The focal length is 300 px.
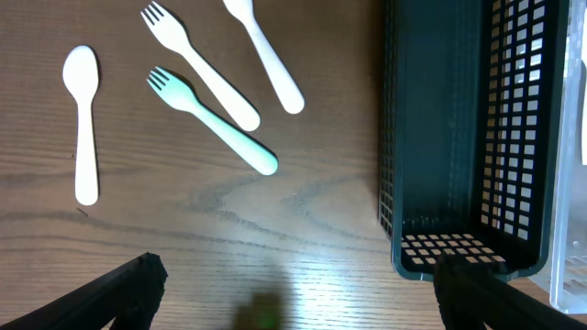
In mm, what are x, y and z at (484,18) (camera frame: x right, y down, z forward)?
(188, -146, 294)

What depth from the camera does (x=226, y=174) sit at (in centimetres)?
31.2

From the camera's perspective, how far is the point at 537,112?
23.7cm

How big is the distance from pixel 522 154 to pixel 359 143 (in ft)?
0.465

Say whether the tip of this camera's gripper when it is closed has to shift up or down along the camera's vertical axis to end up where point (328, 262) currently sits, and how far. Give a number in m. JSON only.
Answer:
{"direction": "down", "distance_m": 0.072}

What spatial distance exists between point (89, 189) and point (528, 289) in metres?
0.494

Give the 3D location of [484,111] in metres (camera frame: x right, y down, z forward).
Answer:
(0.190, -0.055, 0.298)

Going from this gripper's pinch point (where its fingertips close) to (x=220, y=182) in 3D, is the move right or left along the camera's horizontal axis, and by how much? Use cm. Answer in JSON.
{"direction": "left", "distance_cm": 7.8}

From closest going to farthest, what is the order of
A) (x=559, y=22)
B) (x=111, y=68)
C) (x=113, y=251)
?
(x=559, y=22), (x=111, y=68), (x=113, y=251)

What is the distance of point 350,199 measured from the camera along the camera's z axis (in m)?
0.318

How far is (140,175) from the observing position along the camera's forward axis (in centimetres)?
30.9

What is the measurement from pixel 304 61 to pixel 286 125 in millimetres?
66

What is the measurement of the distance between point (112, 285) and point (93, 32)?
31.5 cm

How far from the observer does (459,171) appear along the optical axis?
12.41 inches

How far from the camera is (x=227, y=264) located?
0.322m

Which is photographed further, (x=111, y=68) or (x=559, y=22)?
(x=111, y=68)

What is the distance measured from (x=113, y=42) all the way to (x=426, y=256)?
0.362 meters

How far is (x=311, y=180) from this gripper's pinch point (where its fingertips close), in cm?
22.1

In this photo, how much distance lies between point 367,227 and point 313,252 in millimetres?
64

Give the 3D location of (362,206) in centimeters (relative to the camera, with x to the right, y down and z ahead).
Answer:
(7.1, 4.4, 31.9)

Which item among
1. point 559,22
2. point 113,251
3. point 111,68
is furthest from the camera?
point 113,251

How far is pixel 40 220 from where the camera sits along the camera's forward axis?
0.311 m

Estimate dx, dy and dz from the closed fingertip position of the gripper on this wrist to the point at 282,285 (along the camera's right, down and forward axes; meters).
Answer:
(-0.013, 0.098, 0.231)

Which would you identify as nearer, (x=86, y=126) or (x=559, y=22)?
(x=559, y=22)

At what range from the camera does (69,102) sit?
299 millimetres

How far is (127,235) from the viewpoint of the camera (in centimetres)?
31.6
